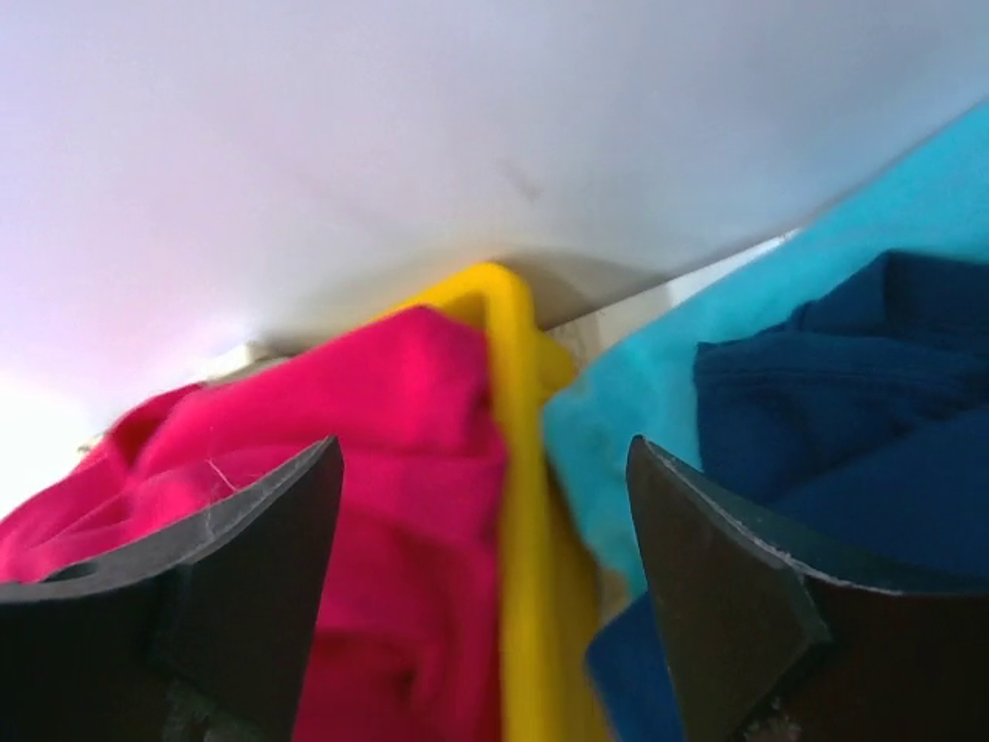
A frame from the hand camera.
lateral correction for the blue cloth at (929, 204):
Right by 127 mm.
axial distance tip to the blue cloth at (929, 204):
65 mm.
